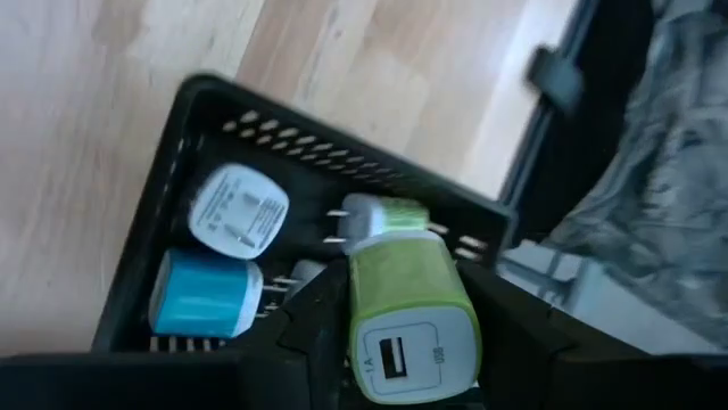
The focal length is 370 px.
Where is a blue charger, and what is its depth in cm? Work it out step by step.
Position in the image: (206, 295)
Edge pixels: (203, 336), (208, 253)
Span in pixels = √((208 − 203)² + (336 − 253)²) = 83 px
Real span ≈ 3.0 cm
Depth = focal length × real span ÷ span in pixels = 370 × 3.0 ÷ 83 = 13.4 cm
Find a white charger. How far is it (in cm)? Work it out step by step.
Position in the image: (240, 211)
Edge pixels: (198, 190), (277, 233)
Span in pixels = √((277 − 198)² + (233 − 190)²) = 90 px
Real span ≈ 3.1 cm
Depth = focal length × real span ÷ span in pixels = 370 × 3.1 ÷ 90 = 12.7 cm
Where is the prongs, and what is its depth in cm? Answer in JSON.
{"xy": [339, 213], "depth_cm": 17.9}
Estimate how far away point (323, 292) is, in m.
0.083
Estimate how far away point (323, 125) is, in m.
0.117
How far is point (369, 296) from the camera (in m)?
0.079
